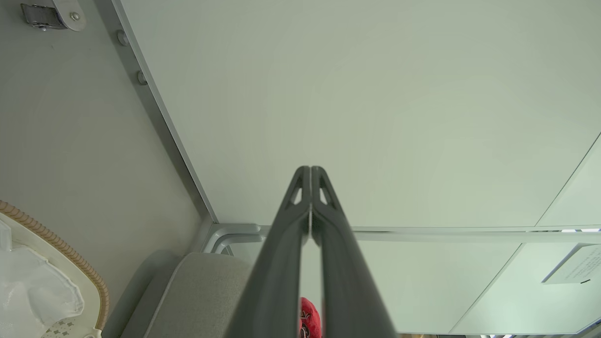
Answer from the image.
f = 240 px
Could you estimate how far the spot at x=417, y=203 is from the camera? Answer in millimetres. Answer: Somewhere near 741 millimetres.
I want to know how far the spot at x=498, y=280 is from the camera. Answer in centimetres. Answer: I'd estimate 90.1 centimetres.
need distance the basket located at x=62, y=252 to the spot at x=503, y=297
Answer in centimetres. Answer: Straight line: 142.9 centimetres.
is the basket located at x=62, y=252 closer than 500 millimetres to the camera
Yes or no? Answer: Yes
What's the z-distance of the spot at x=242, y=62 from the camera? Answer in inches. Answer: It's 20.8 inches away.
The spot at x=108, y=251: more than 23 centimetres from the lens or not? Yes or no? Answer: Yes
